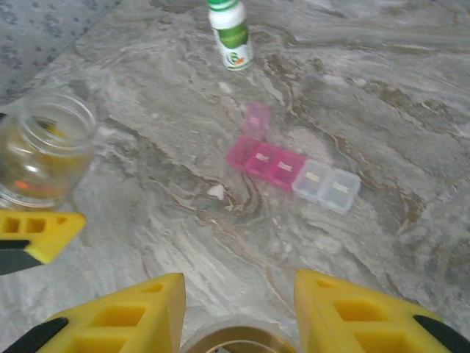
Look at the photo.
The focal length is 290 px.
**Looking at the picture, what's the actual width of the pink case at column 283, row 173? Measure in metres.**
0.029 metres

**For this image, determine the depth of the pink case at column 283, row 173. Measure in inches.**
11.8 inches

